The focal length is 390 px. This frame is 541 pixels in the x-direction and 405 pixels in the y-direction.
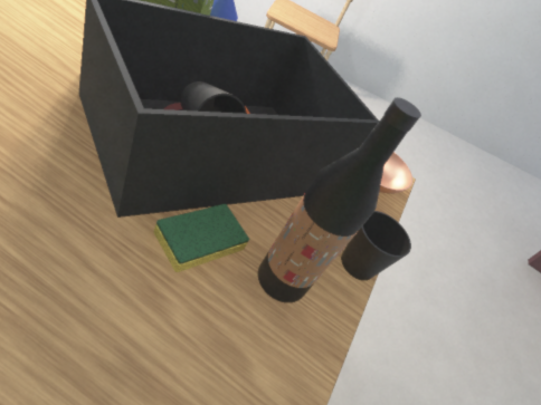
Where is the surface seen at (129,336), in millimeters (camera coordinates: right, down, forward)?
(-148, 141, 429)

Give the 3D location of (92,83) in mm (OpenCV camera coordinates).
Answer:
(-249, -168, 568)

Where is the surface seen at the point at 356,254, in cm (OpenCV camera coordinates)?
(12.8, 7.9, 57.8)

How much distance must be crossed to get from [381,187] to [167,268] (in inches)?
17.11

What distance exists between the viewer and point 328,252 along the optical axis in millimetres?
451

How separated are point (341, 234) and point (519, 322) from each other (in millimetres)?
1979

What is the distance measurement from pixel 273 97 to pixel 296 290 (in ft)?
1.543

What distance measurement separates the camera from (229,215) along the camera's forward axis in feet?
1.842

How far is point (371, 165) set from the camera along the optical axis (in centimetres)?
38.5

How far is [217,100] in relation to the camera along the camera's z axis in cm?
64.6

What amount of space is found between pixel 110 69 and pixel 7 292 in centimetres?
26.8

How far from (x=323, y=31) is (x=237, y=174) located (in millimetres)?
2034

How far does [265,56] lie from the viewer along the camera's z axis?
74.0 cm

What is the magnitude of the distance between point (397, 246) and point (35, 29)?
0.731m

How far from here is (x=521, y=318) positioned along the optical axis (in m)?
1.933

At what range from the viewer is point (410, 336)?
158.5 centimetres

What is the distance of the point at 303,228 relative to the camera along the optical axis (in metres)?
0.443

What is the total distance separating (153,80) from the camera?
2.241 ft
